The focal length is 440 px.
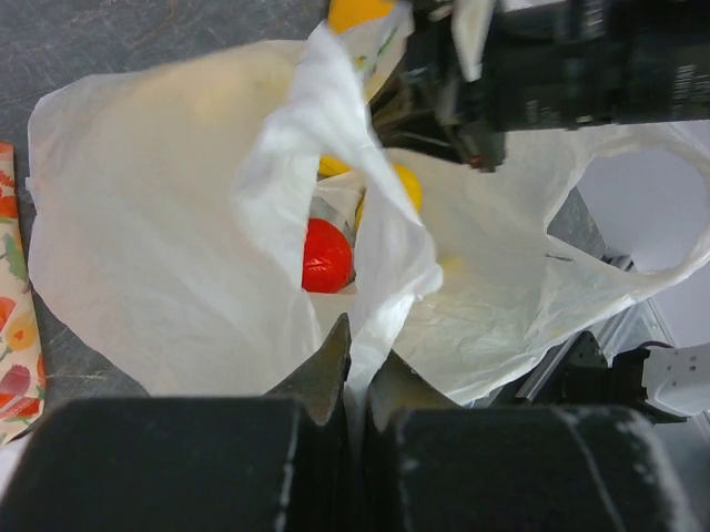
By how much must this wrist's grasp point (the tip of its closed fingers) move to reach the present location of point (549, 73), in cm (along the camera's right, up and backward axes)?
(8.4, 10.3, -3.8)

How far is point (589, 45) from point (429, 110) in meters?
0.079

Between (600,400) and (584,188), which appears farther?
(584,188)

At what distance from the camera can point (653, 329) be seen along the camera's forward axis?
30.46 inches

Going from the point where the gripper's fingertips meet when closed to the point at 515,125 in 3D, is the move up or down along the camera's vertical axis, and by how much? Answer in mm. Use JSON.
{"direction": "up", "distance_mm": 88}

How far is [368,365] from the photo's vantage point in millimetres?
98

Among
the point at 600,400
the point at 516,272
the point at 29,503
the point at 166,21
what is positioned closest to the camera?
the point at 29,503

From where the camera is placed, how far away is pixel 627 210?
73.1 centimetres

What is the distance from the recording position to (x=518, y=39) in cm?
18.9

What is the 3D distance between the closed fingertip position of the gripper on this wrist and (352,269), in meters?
0.258

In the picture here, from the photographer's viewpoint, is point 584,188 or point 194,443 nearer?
point 194,443

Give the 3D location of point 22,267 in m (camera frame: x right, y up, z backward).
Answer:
(-0.238, 0.000, -0.302)

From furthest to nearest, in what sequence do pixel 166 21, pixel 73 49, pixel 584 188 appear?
pixel 584 188 > pixel 166 21 > pixel 73 49

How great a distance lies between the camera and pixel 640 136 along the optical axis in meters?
0.271

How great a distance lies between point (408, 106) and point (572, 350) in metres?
0.528

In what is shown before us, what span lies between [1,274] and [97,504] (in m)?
0.341

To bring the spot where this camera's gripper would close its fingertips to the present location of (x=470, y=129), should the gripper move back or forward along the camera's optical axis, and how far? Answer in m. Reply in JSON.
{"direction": "forward", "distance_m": 0.066}

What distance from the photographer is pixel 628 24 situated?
17.2 cm

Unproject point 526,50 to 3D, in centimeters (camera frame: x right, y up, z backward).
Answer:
(7.2, 9.5, -18.8)

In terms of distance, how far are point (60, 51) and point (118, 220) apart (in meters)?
0.176

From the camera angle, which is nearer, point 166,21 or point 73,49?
point 73,49

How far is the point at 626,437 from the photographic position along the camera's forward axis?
32mm

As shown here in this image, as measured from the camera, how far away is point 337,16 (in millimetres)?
497

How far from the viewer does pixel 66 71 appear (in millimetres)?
356

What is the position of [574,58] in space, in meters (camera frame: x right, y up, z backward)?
(0.090, 0.088, -0.181)

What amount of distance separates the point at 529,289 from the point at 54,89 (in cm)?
40.7

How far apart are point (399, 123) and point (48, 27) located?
0.317 m
